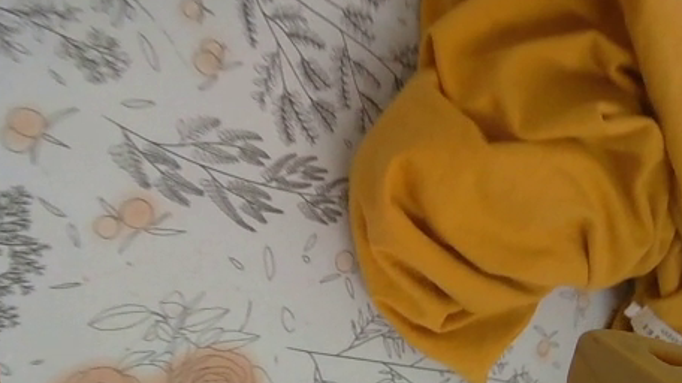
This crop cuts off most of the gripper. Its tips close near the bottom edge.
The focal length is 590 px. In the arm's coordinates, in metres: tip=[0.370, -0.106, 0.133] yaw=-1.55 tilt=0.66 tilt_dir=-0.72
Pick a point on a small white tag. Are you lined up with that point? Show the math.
Small white tag: at (646, 320)
Spot straight below the gripper: (119, 257)
Offset right in the image ≈ 0.266 m
Offset up in the image ≈ -0.056 m
Image right, in the arm's axes = (cos(yaw), sin(yaw)) = (cos(-1.55), sin(-1.55)) = (0.021, -1.000)
Image up, in the arm's axes = (-sin(yaw), cos(yaw)) = (1.000, 0.021)
Move = offset right · image right + offset up · image up = 0.266 · (0.021, -1.000) + (-0.056) · (1.000, 0.021) = (-0.050, -0.267) m
New position = tip + move = (0.370, -0.106) + (-0.050, -0.267) = (0.320, -0.373) m
Length of the move = √((-0.050)² + (-0.267)²) = 0.272 m
Lined up (within 0.02 m)? 0.272 ≥ 0.02, so no
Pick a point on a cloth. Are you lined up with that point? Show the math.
Cloth: at (567, 138)
Spot straight below the gripper: (119, 257)
Offset right in the image ≈ 0.155 m
Offset up in the image ≈ 0.039 m
Image right, in the arm's axes = (cos(yaw), sin(yaw)) = (cos(-1.55), sin(-1.55)) = (0.021, -1.000)
Image up, in the arm's axes = (-sin(yaw), cos(yaw)) = (1.000, 0.021)
Move = offset right · image right + offset up · image up = 0.155 · (0.021, -1.000) + 0.039 · (1.000, 0.021) = (0.042, -0.154) m
New position = tip + move = (0.370, -0.106) + (0.042, -0.154) = (0.412, -0.260) m
Length of the move = √(0.042² + (-0.154)²) = 0.160 m
Lined up (within 0.02 m)? 0.160 ≥ 0.02, so no
